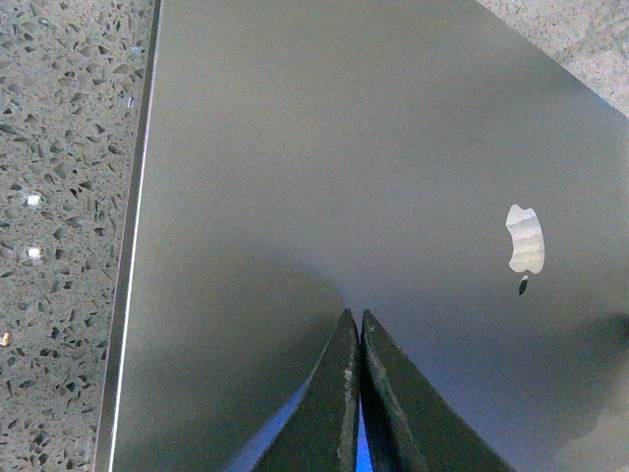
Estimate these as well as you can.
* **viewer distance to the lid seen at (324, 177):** 10 cm
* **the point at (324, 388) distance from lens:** 7 cm
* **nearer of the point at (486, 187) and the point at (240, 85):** the point at (240, 85)
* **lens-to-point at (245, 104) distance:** 9 cm
